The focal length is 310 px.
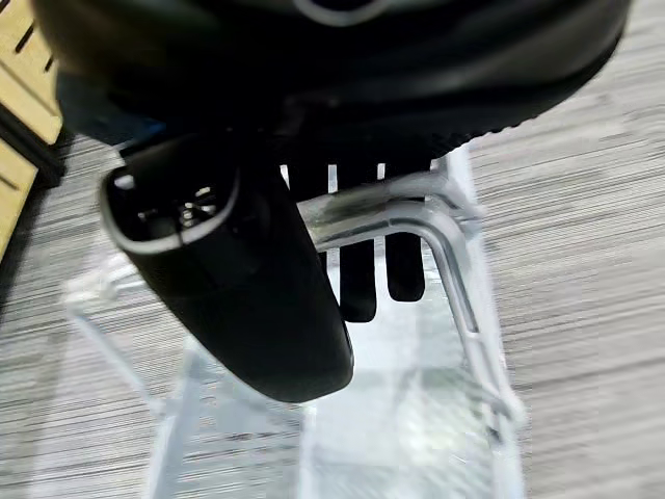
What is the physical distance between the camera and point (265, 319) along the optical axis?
62 mm

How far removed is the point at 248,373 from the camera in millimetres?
69

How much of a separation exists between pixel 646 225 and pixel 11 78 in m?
1.66

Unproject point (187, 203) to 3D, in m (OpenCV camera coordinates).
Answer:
(-0.025, -0.010, 0.055)

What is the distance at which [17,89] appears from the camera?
0.93 metres

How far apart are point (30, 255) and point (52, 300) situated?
21.3cm

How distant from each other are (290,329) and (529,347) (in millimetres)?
601

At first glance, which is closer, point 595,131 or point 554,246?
point 554,246

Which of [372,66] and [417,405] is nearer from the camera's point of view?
[372,66]

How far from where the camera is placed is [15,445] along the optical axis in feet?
2.12

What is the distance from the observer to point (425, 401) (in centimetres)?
29.8

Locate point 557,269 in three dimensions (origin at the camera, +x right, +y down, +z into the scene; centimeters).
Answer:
(42.7, 2.0, 59.1)

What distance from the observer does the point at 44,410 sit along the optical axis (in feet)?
2.21

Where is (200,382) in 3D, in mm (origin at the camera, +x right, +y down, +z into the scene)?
(-112, 105, 268)

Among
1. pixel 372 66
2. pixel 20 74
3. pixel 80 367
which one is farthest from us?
pixel 20 74

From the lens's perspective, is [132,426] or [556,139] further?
[556,139]

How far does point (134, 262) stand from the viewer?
53 millimetres

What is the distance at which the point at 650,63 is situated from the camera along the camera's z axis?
2.615 feet

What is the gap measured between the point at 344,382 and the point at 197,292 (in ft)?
0.16

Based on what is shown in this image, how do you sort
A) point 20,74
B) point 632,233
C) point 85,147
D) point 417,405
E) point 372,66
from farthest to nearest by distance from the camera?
point 85,147 → point 20,74 → point 632,233 → point 417,405 → point 372,66

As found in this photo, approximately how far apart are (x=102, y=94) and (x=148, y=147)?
0.033 feet

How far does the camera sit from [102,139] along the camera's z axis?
0.199 ft

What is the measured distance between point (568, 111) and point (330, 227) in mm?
967
